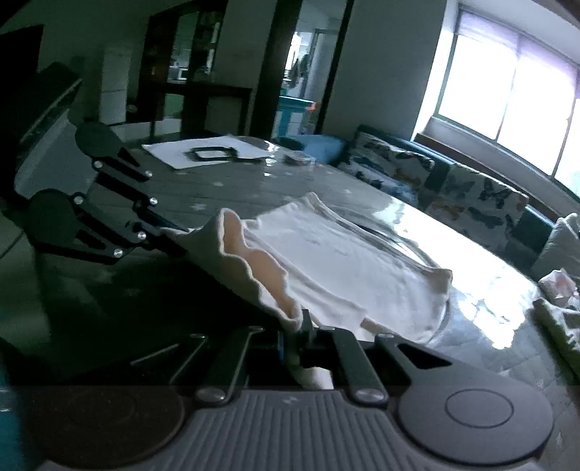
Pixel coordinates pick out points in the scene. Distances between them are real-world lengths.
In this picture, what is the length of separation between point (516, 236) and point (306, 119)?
10.260 ft

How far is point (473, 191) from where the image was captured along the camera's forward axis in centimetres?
144.5

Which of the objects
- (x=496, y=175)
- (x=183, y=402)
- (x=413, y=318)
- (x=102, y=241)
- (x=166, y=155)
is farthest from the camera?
(x=496, y=175)

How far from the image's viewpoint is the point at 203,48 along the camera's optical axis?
2781 millimetres

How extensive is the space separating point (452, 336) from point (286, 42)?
2928mm

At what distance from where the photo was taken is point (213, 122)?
9.533ft

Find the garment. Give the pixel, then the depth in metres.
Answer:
(337, 261), 0.343 metres

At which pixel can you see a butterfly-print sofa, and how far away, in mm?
(453, 188), 1537 mm

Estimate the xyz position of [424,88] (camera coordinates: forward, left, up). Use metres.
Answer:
(1.629, -0.997, 1.118)

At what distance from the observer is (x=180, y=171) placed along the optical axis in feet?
1.63

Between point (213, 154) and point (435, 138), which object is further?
point (435, 138)

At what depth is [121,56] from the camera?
2913mm

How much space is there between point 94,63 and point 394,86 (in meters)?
4.13

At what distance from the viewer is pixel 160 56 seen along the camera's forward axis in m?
3.30

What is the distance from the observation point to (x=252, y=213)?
1.319 ft

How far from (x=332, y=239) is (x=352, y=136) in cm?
190.0

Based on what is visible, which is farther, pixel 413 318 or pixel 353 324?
pixel 413 318

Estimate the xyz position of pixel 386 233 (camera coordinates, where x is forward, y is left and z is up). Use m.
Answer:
(0.445, -0.166, 0.004)

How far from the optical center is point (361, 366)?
66mm
